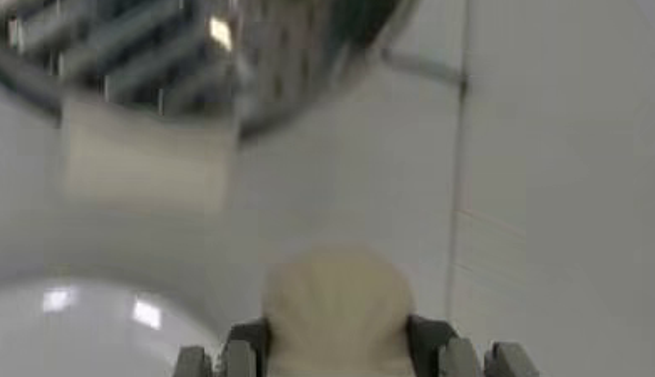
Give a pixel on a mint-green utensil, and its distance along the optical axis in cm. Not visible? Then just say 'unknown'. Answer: unknown
Find the depth of the white side handle. Round it. Not visible? Then just say 'unknown'. Answer: 27 centimetres
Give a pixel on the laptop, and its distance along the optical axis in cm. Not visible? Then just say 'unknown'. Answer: unknown
